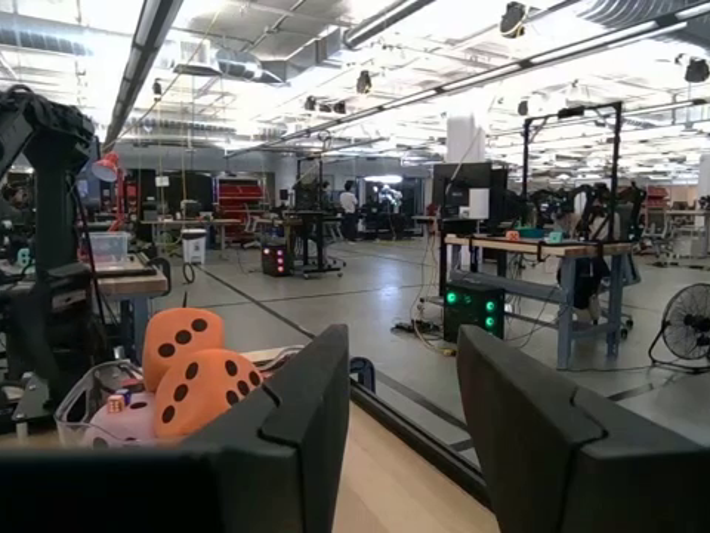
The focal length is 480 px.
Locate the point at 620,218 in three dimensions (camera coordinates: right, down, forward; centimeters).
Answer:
(169.3, -30.7, 301.2)

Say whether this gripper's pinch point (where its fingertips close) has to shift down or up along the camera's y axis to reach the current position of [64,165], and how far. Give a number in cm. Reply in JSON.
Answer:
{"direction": "up", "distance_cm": 15.1}

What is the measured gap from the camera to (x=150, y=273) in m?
1.930

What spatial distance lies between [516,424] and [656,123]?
20.479ft

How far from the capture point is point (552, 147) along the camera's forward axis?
4.421m

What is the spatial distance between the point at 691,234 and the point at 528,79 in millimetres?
2416

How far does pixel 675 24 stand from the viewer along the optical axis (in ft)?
11.769

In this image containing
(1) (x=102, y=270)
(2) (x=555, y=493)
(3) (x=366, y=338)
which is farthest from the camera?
(3) (x=366, y=338)

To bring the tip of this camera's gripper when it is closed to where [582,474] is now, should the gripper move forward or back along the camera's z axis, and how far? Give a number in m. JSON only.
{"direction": "back", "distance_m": 0.052}

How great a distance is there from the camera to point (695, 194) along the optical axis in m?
5.076

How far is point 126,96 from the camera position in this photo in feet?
16.138

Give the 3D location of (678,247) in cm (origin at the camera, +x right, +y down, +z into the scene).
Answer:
(356.9, -20.4, 519.0)

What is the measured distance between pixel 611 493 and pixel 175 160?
6.315 meters

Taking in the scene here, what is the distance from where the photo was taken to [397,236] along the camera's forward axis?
6204 mm

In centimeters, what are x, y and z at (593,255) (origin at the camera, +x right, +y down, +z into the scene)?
(142.7, -6.7, 283.1)

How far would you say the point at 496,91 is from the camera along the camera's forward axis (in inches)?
205.26

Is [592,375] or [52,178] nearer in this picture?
[52,178]

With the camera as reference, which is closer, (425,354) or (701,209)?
(425,354)

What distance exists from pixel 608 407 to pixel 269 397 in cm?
4.9

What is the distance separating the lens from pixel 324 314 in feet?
14.553

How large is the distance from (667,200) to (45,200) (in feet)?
19.654

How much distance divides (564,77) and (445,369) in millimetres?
3663

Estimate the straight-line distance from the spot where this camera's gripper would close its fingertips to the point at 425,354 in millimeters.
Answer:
3476

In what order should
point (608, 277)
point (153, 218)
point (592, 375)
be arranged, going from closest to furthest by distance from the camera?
point (592, 375)
point (608, 277)
point (153, 218)

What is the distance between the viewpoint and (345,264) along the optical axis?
6.551 m

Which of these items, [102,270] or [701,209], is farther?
[701,209]

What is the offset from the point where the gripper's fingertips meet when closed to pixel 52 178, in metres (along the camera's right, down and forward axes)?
(-0.399, -0.130, 0.509)
